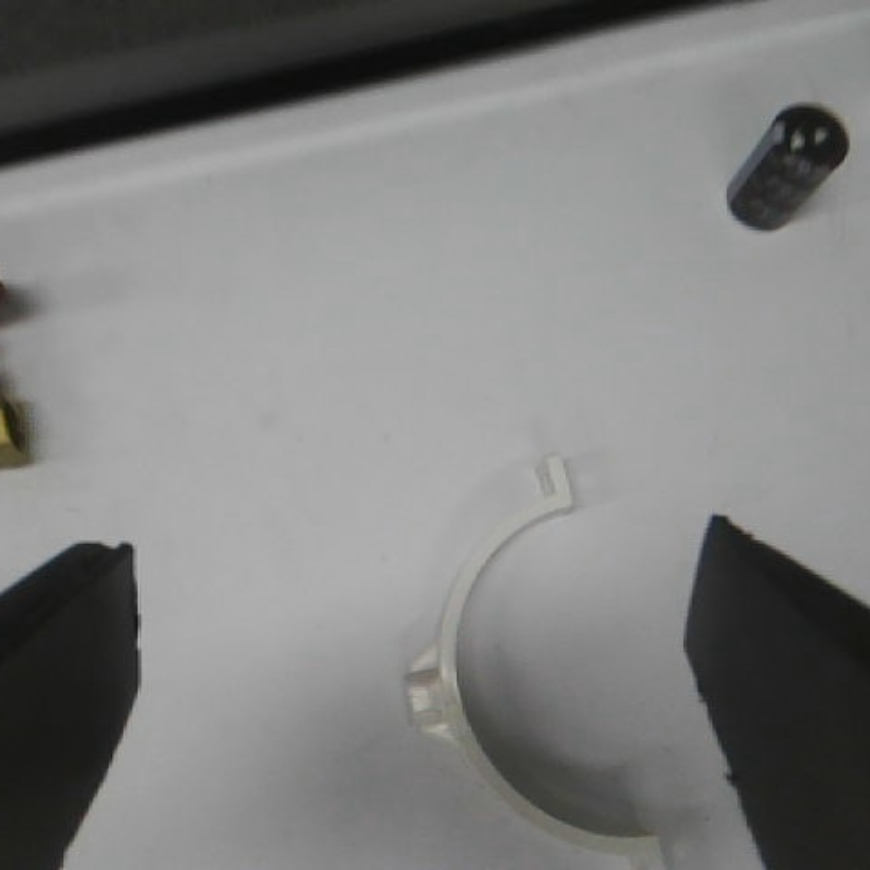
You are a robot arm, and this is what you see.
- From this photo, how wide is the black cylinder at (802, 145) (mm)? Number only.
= 28
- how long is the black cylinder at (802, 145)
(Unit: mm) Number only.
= 52
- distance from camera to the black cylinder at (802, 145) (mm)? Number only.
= 326
